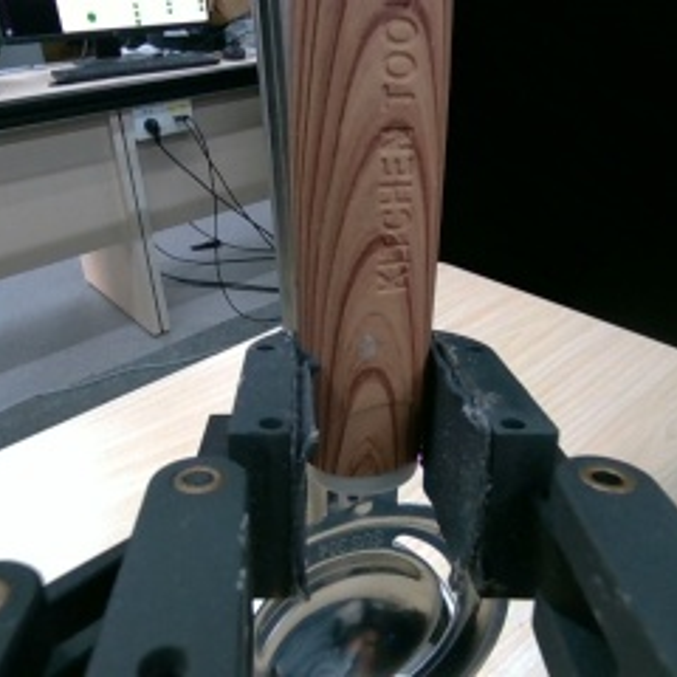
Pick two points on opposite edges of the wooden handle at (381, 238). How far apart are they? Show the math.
Real size ≈ 2.2 cm
Edge pixels: (297, 238), (438, 238)
Size in the image = 438 - 297 = 141 px
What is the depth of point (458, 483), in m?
0.088
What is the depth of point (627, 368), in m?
0.561
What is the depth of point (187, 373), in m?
0.568
